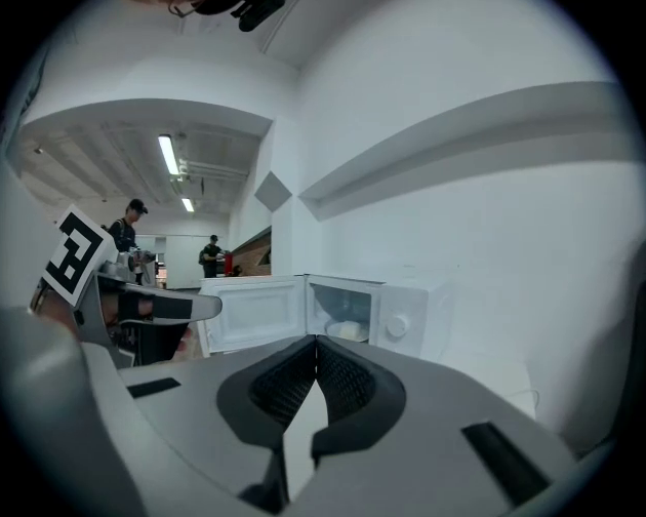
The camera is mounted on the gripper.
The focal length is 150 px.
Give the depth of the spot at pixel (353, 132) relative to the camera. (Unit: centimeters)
The spot at pixel (353, 132) sits about 54.6 centimeters away.

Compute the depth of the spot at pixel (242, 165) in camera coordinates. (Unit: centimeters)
266.1 centimeters, roughly.

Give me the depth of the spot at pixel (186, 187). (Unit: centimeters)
It's about 284.1 centimeters away.

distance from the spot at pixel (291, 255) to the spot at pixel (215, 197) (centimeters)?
My estimate is 434.7 centimeters.

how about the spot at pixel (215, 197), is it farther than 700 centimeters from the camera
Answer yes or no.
No

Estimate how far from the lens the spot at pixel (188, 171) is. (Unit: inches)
Somewhere near 84.6 inches.

